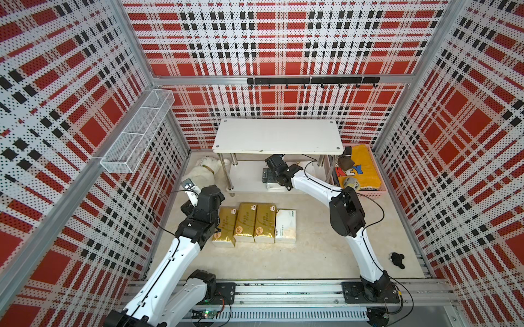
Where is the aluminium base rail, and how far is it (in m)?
(316, 303), 0.738 m
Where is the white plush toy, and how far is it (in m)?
(203, 175), 0.994 m
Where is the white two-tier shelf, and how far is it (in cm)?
(311, 151), 75.1 cm
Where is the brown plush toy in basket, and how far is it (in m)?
(345, 162), 1.047 m
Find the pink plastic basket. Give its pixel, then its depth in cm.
(358, 167), 105.0 cm
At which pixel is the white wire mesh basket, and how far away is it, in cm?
(125, 155), 69.8 cm
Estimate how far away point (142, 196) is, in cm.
86.4
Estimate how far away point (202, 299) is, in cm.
63.7
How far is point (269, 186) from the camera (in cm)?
95.8
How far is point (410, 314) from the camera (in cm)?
66.7
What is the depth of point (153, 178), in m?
0.95
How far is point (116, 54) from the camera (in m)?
0.72
